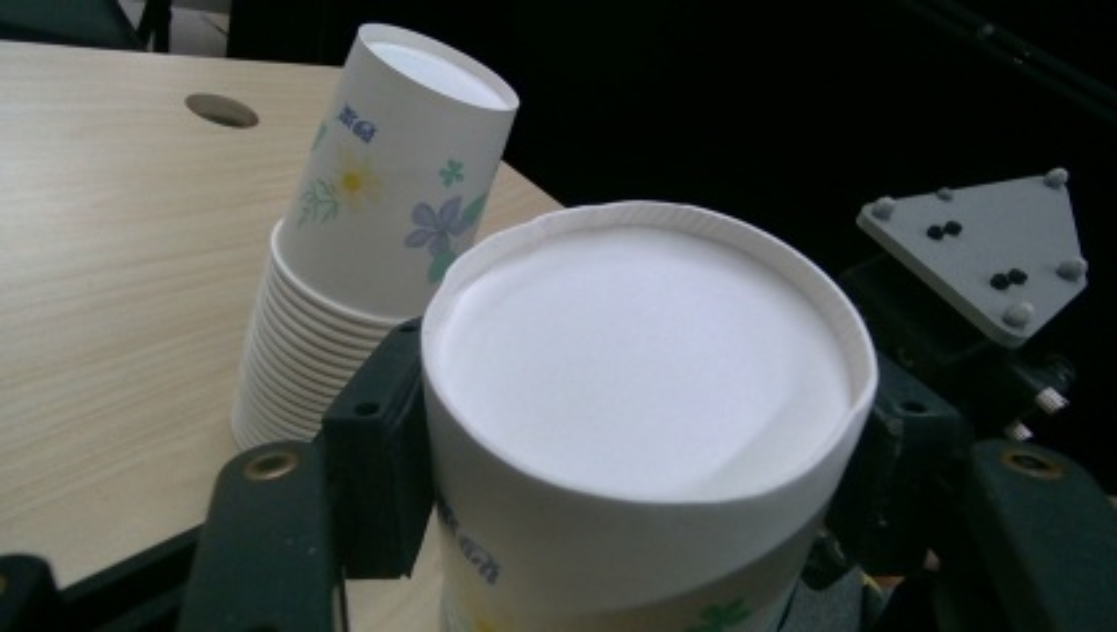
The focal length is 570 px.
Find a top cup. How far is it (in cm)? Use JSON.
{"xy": [385, 209], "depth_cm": 17.7}
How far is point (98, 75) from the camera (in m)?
0.398
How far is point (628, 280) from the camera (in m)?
0.089
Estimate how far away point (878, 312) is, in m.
0.165
